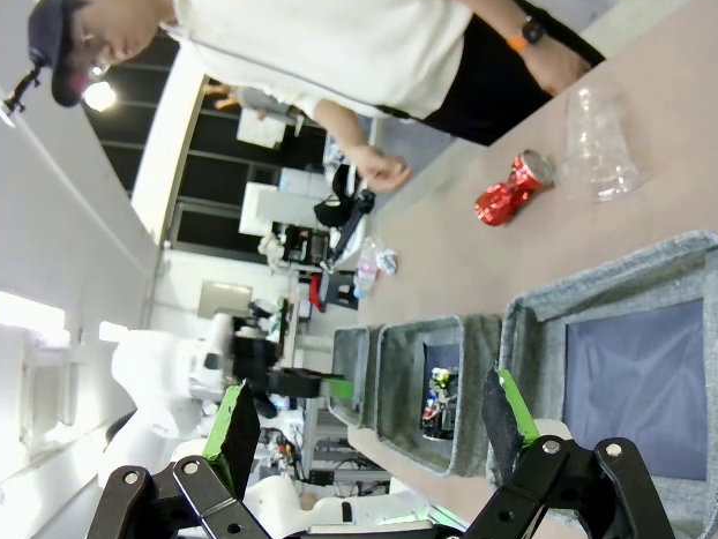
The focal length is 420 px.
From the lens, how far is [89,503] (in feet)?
9.438

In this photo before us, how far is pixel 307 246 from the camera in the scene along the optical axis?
13.947 feet

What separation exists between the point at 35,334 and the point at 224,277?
122.96 inches

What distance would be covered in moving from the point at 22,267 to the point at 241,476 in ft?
9.060

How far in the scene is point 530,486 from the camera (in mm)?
79

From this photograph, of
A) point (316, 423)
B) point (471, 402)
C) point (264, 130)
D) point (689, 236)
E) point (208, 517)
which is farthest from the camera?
point (264, 130)

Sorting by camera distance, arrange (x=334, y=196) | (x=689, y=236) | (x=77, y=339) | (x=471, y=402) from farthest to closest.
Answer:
1. (x=77, y=339)
2. (x=334, y=196)
3. (x=471, y=402)
4. (x=689, y=236)

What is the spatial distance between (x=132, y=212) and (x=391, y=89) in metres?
4.135

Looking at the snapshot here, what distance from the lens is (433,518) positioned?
0.862 metres

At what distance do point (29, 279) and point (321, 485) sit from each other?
224.8 centimetres

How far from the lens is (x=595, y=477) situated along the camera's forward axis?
0.270 feet

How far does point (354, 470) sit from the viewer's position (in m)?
2.402

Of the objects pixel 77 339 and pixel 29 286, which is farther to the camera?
pixel 77 339

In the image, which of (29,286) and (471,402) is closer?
(471,402)

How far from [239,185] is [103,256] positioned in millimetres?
2451

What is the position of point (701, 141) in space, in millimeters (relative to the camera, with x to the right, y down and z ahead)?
(315, -119, 281)

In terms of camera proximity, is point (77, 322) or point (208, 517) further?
point (77, 322)

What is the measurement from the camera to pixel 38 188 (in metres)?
2.093

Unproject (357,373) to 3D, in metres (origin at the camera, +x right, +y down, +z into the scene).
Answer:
(-0.004, 0.277, 1.102)

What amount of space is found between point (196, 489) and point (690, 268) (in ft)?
1.182

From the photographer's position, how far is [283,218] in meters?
4.038

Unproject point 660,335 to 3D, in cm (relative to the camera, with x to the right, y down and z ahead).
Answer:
(27.1, 5.8, 30.7)

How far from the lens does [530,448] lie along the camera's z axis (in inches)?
3.65
